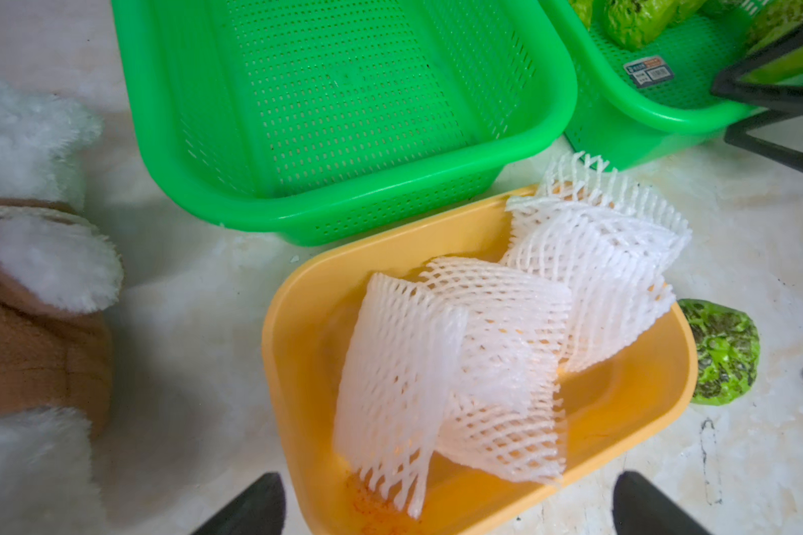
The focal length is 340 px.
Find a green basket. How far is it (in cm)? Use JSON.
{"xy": [326, 118], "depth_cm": 31.1}
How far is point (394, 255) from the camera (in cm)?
22.9
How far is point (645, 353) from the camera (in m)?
0.240
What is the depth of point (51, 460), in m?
0.156
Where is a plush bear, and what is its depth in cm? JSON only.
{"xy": [50, 407], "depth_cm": 16.4}
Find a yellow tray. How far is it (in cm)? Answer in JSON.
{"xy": [629, 394], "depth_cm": 24.1}
